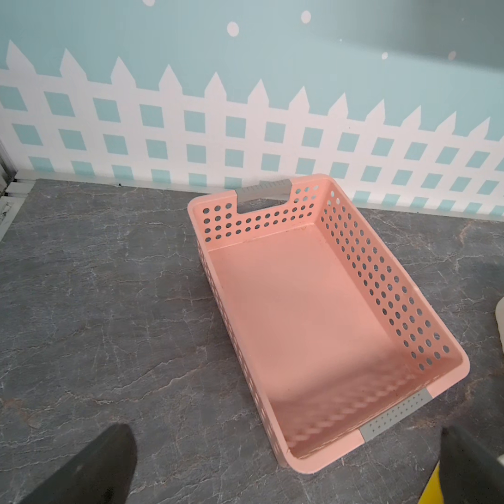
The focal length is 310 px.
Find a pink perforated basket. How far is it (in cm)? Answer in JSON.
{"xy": [347, 349], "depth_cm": 38.6}
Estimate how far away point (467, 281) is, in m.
0.49
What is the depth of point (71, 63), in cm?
39.2
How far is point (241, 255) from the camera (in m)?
0.44
